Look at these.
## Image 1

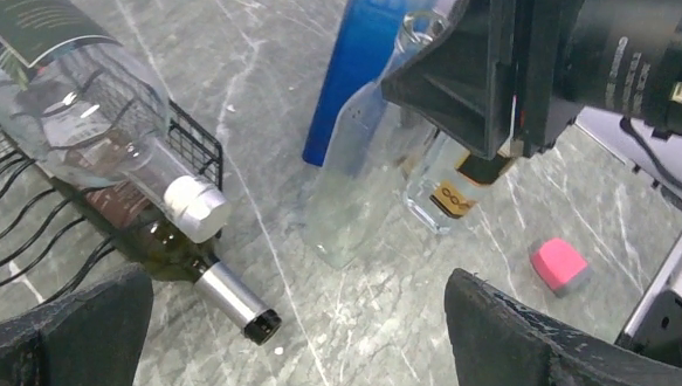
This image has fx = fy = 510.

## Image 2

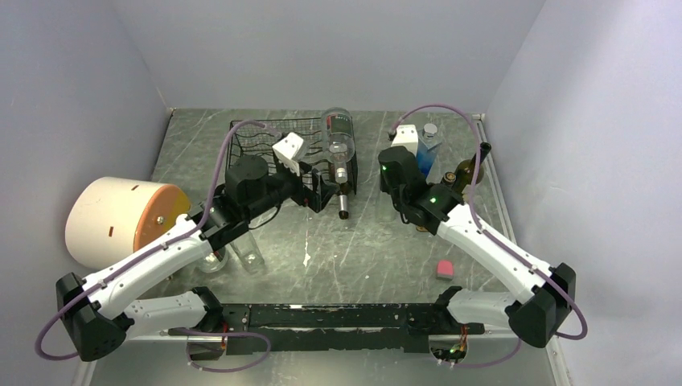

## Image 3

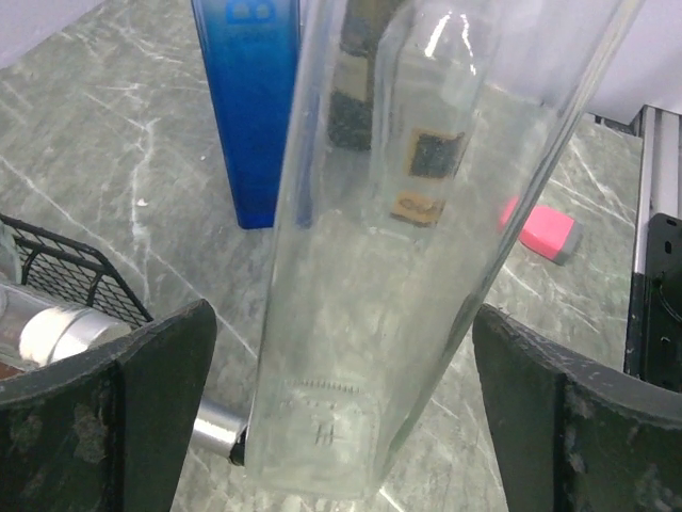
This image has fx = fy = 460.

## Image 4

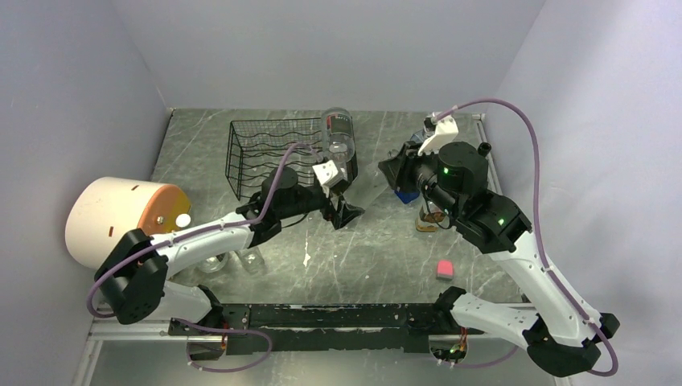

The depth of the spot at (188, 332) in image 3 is 125 mm.
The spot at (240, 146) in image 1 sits 526 mm from the camera.
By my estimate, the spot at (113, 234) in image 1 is 381 mm from the camera.
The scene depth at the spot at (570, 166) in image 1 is 628 mm.
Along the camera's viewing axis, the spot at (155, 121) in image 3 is 499 mm out.
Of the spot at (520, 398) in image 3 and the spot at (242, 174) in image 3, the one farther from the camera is the spot at (242, 174) in image 3.
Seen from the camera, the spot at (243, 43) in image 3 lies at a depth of 274 mm.
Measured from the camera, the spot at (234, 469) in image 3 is 316 mm away.
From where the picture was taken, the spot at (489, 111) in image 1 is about 225 mm away.
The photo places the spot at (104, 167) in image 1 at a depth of 301 mm.
